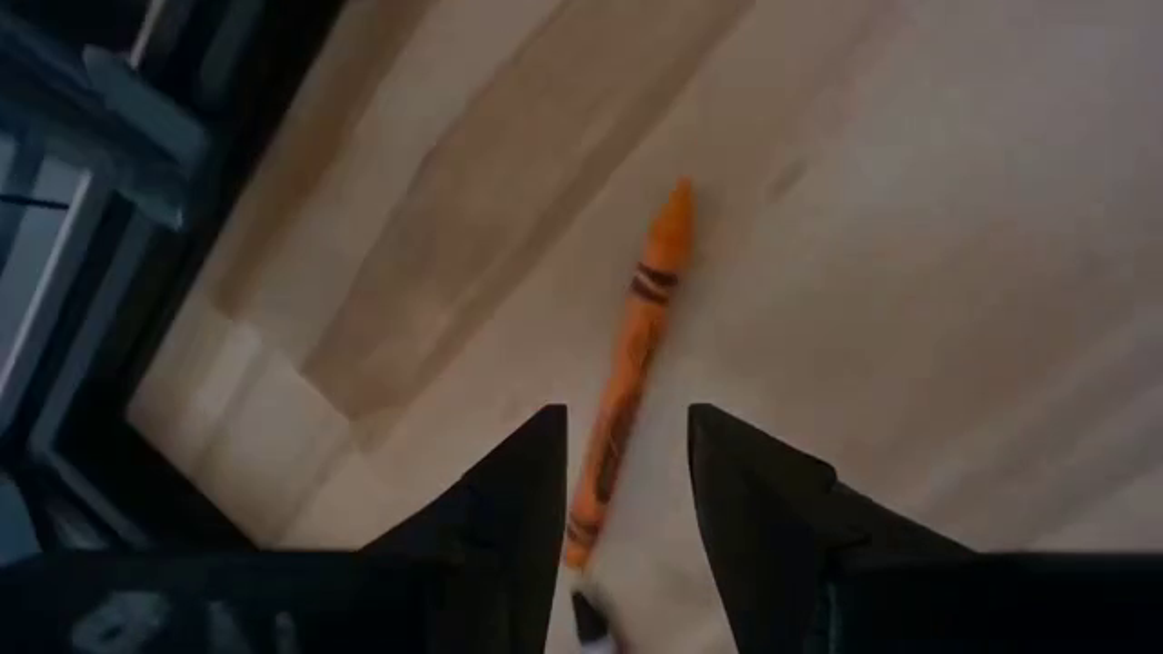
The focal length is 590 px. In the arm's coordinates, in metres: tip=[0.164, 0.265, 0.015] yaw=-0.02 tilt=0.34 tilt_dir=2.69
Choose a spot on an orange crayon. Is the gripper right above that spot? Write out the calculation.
Orange crayon: at (631, 366)
Spot straight below the gripper: (660, 402)
Gap right in the picture ~ -0.006 m
Gap up in the picture ~ 0.009 m
Picture right, in the arm's axes = (cos(yaw), sin(yaw)) = (cos(-0.02), sin(-0.02)) = (1.000, -0.020)
Picture up, in the arm's axes = (-sin(yaw), cos(yaw)) = (0.020, 1.000)
Move = gap right * picture right + gap up * picture up = -0.006 * (1.000, -0.020) + 0.009 * (0.020, 1.000) = (-0.006, 0.009) m
Target = tip + move = (0.164, 0.265) + (-0.006, 0.009) = (0.158, 0.274) m
Distance to move = sqrt((-0.006)**2 + 0.009**2) = 0.011 m
Lined up (within 0.02 m)? 0.011 < 0.02, so yes
